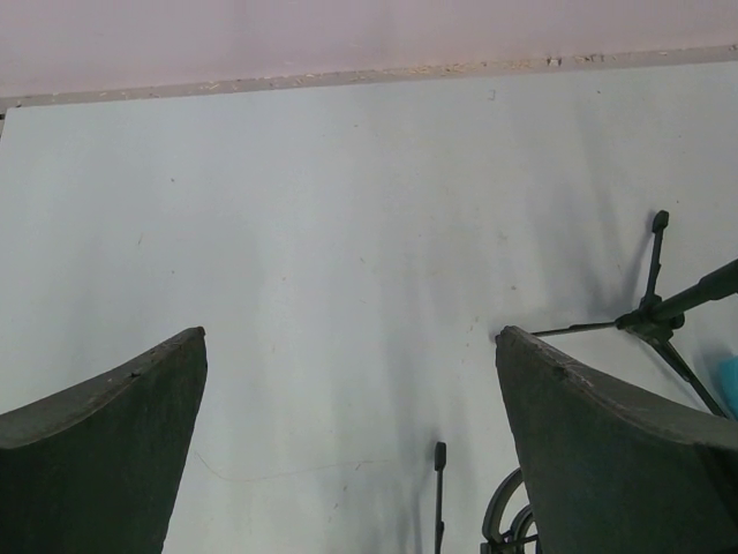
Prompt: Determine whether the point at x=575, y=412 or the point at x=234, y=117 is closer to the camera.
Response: The point at x=575, y=412.

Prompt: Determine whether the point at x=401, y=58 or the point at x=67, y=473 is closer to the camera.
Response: The point at x=67, y=473.

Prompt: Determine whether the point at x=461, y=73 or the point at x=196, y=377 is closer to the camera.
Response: The point at x=196, y=377.

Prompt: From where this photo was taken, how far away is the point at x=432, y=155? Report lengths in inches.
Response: Around 20.4 inches.

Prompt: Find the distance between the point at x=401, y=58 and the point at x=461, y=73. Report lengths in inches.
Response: Around 2.8 inches.

